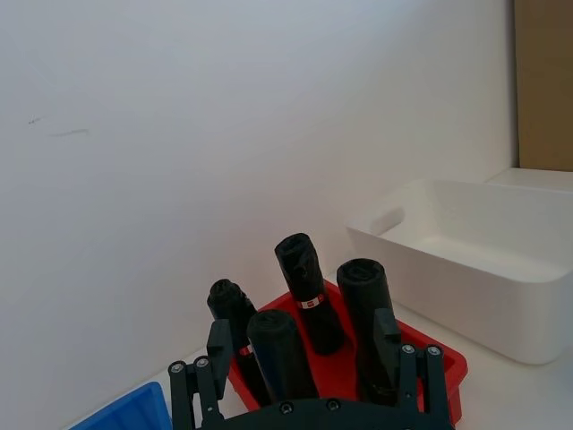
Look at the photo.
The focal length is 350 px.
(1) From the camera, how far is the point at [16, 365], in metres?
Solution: Its depth is about 0.424 metres.
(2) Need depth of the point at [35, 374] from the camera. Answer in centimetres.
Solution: It's 43.5 centimetres away.
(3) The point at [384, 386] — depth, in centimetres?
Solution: The depth is 33.8 centimetres.
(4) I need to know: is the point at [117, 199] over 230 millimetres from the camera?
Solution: Yes.
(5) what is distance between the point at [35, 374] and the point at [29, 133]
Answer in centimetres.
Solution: It comes to 29.5 centimetres.
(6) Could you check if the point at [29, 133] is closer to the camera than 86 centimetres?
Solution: Yes.
